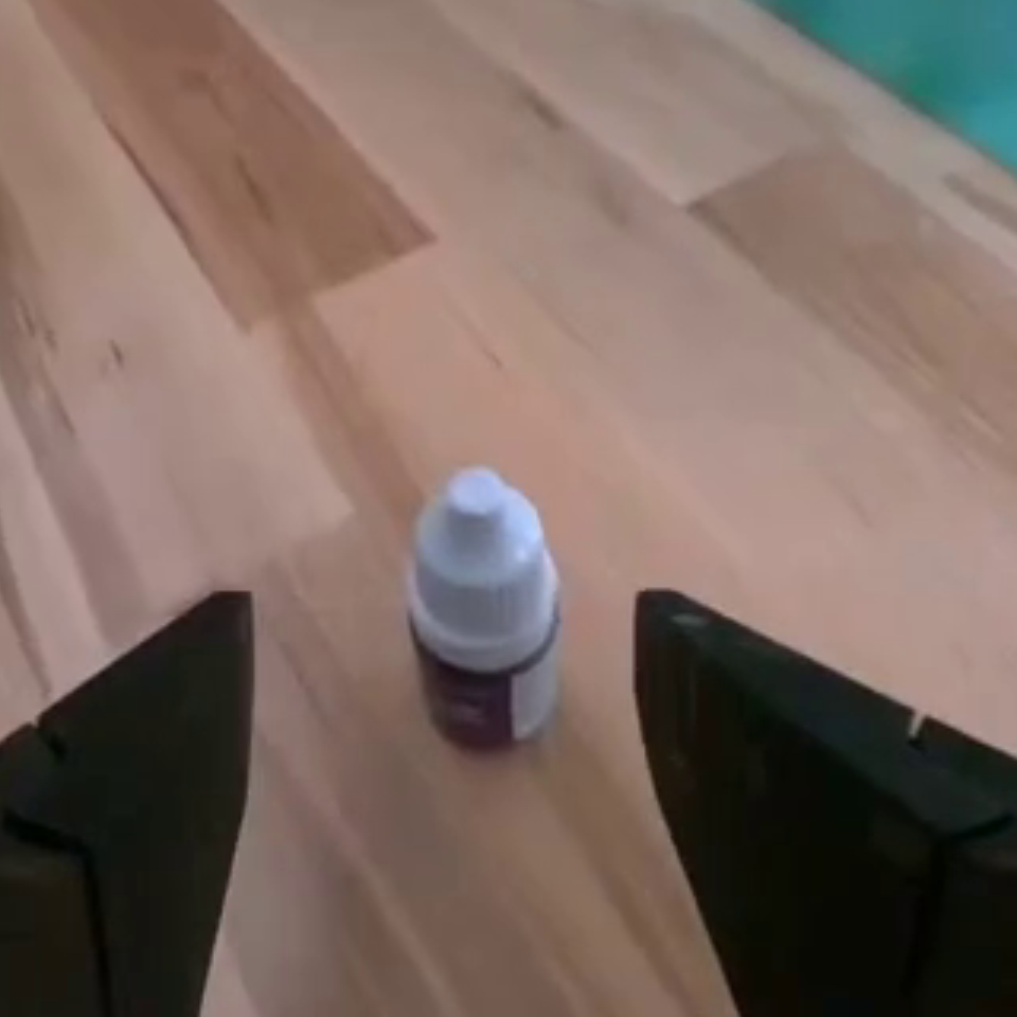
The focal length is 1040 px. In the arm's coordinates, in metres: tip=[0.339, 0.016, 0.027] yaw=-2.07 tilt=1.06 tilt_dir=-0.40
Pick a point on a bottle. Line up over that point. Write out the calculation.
Bottle: at (484, 576)
Going straight down, the gripper lands at: (469, 699)
Error right in the picture ≈ 0.003 m
Error up in the picture ≈ 0.006 m
Picture right, in the arm's axes = (cos(yaw), sin(yaw)) = (cos(-2.07), sin(-2.07)) = (-0.479, -0.878)
Picture up, in the arm's axes = (-sin(yaw), cos(yaw)) = (0.878, -0.479)
Move = error right · picture right + error up · picture up = 0.003 · (-0.479, -0.878) + 0.006 · (0.878, -0.479) = (0.004, -0.006) m
New position = tip + move = (0.339, 0.016) + (0.004, -0.006) = (0.343, 0.010) m
Distance to move = √(0.004² + (-0.006)²) = 0.007 m
Lined up before the move (within 0.02 m)? 0.007 < 0.02, so yes
